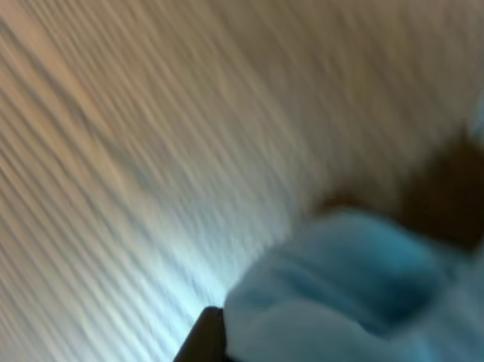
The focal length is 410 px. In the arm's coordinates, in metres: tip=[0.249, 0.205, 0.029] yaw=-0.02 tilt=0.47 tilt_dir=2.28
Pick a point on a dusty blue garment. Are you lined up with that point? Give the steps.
Dusty blue garment: pixel (384, 324)
Spot straight below the gripper: (261, 283)
Gap right in the picture ≈ 0.036 m
Gap up in the picture ≈ -0.008 m
Picture right, in the arm's axes = (cos(yaw), sin(yaw)) = (cos(-0.02), sin(-0.02)) = (1.000, -0.020)
Picture up, in the arm's axes = (-sin(yaw), cos(yaw)) = (0.020, 1.000)
Move = gap right * picture right + gap up * picture up = 0.036 * (1.000, -0.020) + (-0.008) * (0.020, 1.000) = (0.036, -0.009) m
Goal = tip + move = (0.249, 0.205) + (0.036, -0.009) = (0.285, 0.196) m
Length of the move = sqrt(0.036^2 + (-0.009)^2) = 0.037 m
Lined up (within 0.02 m)? 0.037 >= 0.02, so no
